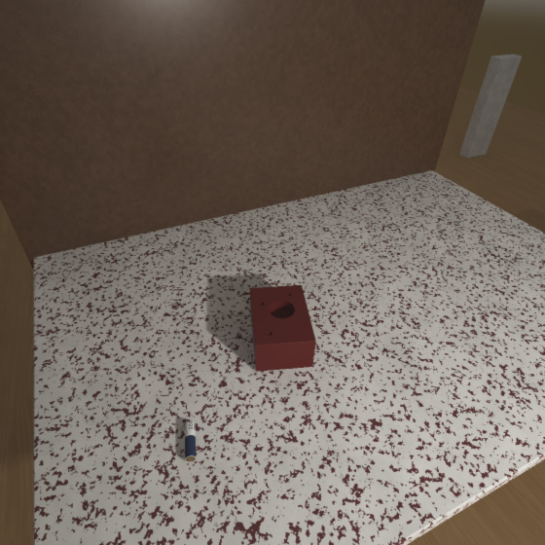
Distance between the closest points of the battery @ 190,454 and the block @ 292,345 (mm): 126
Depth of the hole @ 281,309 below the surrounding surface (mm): 23
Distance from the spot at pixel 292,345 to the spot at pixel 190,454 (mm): 207
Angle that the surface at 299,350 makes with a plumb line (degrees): 0
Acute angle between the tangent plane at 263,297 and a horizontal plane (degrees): 1
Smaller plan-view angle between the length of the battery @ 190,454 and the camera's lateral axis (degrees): 80
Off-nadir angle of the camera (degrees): 51
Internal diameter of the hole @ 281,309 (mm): 43
